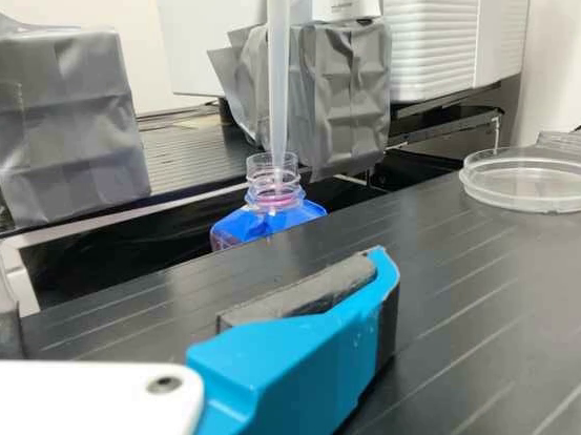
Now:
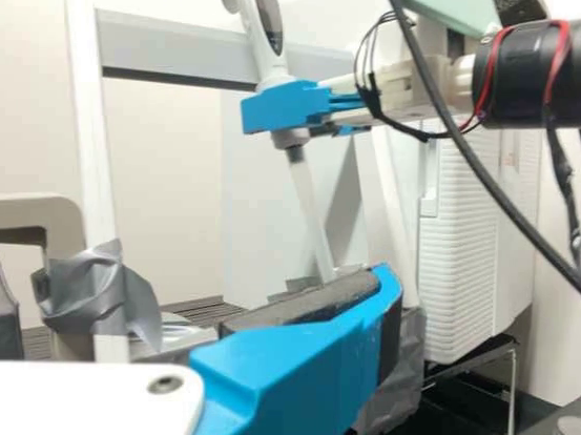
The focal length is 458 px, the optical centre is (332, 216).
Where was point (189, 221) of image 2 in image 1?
[135, 29]
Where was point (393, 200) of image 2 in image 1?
out of view
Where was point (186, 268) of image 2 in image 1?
[141, 85]
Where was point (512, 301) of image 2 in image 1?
[497, 55]
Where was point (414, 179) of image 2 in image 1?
out of view
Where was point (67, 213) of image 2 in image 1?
out of view
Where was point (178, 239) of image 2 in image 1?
[125, 50]
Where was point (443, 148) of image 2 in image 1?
out of view
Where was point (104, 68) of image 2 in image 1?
out of view
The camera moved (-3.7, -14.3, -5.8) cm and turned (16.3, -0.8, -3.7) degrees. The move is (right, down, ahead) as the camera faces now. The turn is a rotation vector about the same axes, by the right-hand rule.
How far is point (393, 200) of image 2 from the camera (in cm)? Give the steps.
In image 1: out of view, so can't triangulate
Depth by eye ≈ 49.5 cm
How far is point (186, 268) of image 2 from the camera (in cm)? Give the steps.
In image 1: (141, 85)
Lens distortion: small
With the camera's turn undone = (141, 85) rotated by (-16.3, 0.8, 3.7) degrees = (161, 208)
Disparity in y = 208 - 268 = -60 px
Pixels from centre = 208 - 216 = -8 px
Depth = (focal length · move down - pixels from centre · move ahead) / disparity = (458 · (-14.3) - (-8) · (-5.8)) / (-60) = (-6549.4 - 46.4) / (-60) = -6595.8 / (-60) = 109.9 cm
